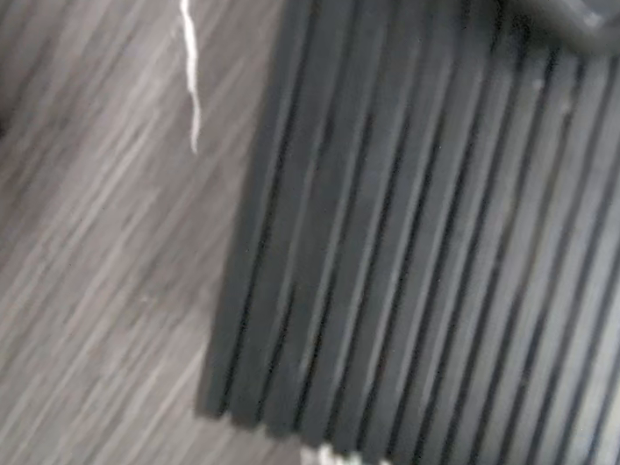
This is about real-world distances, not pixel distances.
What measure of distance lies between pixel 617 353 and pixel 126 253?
7.5 cm

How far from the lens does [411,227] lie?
0.07 metres

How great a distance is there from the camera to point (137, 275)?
101mm

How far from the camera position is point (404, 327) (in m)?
0.06

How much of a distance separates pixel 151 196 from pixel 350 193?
1.80 inches

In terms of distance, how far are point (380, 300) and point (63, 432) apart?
0.234 ft

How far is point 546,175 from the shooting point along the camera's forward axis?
0.06 m

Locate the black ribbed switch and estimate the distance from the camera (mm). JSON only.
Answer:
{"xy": [496, 188], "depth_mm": 62}

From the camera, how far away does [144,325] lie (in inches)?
4.00

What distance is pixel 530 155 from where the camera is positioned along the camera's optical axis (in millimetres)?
62

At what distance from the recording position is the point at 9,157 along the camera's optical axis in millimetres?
103

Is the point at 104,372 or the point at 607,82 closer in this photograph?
the point at 607,82

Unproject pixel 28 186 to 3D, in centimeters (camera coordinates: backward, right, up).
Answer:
(-10.3, -4.7, 0.7)

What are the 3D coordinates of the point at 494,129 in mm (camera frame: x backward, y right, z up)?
(-62, 20, 10)

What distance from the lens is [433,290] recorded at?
6.4 cm

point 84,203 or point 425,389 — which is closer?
point 425,389
